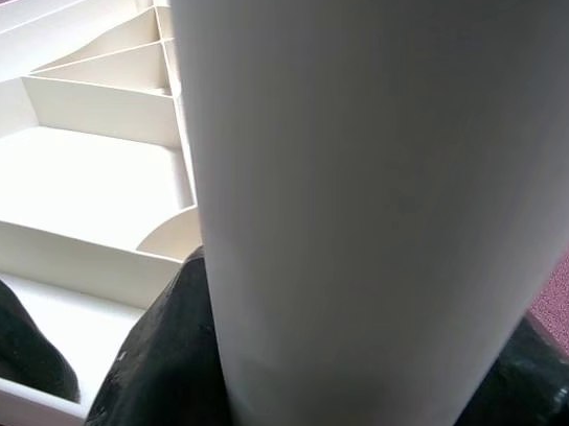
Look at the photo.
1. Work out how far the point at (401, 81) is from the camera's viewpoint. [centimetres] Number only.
4.6
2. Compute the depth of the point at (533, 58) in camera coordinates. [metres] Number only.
0.044
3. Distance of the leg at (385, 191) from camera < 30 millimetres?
No
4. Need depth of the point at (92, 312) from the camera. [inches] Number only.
5.5
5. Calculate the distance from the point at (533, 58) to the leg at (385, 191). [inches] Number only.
0.8
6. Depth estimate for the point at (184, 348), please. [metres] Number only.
0.058
